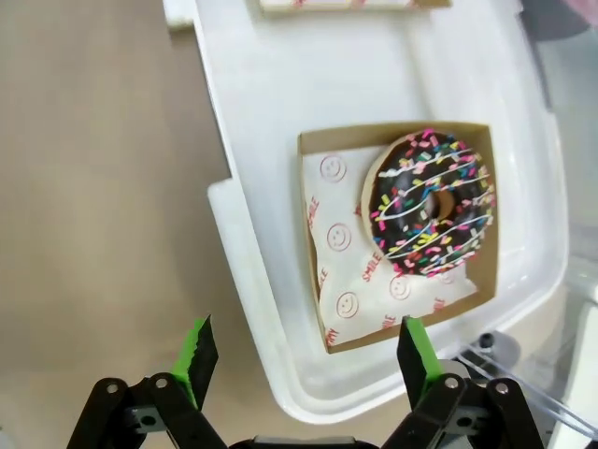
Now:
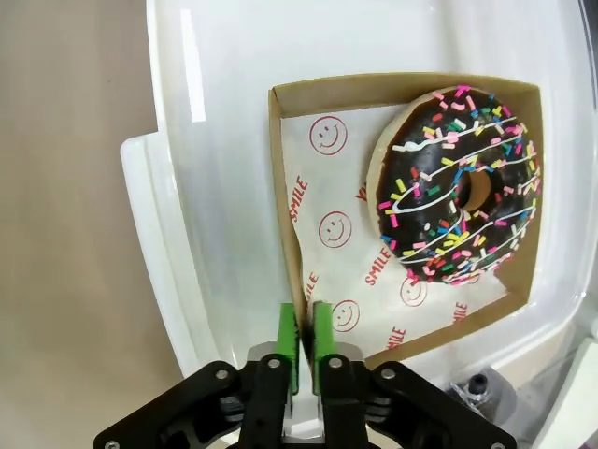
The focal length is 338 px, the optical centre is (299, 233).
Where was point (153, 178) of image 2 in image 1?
[235, 216]
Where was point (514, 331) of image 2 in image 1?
[510, 299]
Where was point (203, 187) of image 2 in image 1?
[265, 219]
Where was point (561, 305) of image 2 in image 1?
[547, 272]
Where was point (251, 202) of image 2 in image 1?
[299, 226]
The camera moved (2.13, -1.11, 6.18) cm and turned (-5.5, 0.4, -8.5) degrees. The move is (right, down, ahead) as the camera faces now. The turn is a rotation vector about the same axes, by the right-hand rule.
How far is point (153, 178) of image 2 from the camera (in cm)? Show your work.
Same point in image 1: (235, 216)
Lens distortion: too large to triangulate
Estimated depth ≈ 11.7 cm
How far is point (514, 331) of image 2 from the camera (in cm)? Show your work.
Same point in image 1: (510, 299)
Lens distortion: too large to triangulate
Estimated depth ≈ 21.5 cm
